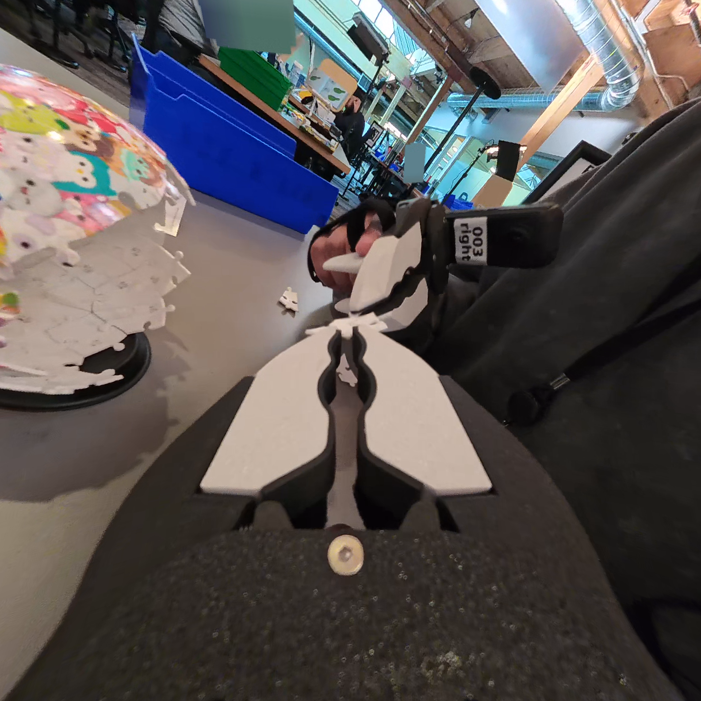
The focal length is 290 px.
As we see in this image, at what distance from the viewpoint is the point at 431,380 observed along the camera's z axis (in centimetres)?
9.3

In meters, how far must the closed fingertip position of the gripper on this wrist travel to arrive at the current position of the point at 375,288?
0.04

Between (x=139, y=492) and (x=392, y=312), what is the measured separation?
145 millimetres

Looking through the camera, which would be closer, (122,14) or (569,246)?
(569,246)

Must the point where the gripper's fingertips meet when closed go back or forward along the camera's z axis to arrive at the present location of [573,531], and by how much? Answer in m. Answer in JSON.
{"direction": "back", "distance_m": 0.087}

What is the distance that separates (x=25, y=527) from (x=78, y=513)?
0.052 feet

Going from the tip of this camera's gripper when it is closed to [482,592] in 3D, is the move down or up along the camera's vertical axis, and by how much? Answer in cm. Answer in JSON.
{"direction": "down", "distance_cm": 4.6}

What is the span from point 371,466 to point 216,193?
0.50m

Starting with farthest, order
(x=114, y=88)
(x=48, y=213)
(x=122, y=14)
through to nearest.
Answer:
(x=122, y=14)
(x=114, y=88)
(x=48, y=213)

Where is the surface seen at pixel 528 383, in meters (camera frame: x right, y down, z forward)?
(0.178, 0.033, 0.295)

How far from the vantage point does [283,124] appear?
1355mm

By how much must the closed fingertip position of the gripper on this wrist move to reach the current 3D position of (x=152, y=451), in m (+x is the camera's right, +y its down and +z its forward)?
(-0.110, 0.066, 0.022)

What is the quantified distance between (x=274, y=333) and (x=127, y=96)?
339.1cm

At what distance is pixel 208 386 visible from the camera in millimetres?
215

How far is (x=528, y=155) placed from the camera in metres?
3.42

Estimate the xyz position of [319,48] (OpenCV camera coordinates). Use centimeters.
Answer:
(-51.6, -504.4, 491.6)

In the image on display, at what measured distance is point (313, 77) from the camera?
2.09 m

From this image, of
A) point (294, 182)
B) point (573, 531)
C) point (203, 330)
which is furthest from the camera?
point (294, 182)

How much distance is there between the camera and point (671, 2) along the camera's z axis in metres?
2.56

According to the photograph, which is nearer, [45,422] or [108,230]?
[108,230]

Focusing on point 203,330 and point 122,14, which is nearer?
point 203,330

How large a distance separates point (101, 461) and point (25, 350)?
0.07 meters

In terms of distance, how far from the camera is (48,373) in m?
0.12

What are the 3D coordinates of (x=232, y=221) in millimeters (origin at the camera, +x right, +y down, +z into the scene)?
(-171, -186, 424)

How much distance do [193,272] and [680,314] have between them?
0.41 m

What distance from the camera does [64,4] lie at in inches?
106.86

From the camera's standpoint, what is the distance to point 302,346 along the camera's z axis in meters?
0.11
